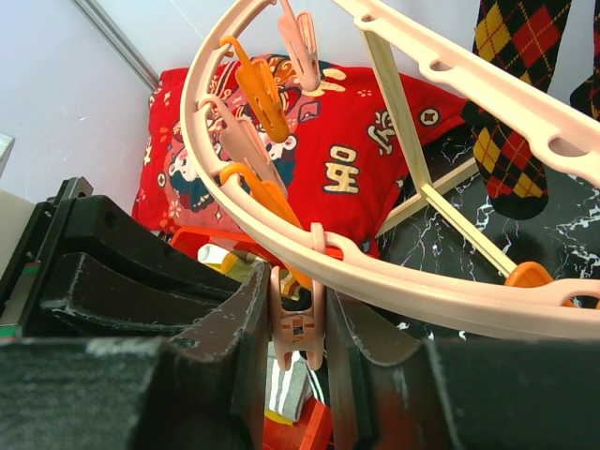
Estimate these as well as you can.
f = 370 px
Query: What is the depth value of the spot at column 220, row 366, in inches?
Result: The camera is separated from the spot at column 220, row 366 by 2.0 in.
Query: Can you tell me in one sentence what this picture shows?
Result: A black gripper holds a pink clothespin on a curved plastic drying hanger, with a patterned red cushion-like item and argyle fabric behind it.
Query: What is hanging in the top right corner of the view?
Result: An argyle sock
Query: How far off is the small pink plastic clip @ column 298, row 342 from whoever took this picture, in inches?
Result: In camera coordinates, the small pink plastic clip @ column 298, row 342 has a depth of 4.8 in.
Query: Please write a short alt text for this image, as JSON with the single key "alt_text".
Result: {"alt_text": "Dark gripper fingers pinching a clip on a pale pink drying rack with orange and pink clips, above a black marbled surface"}
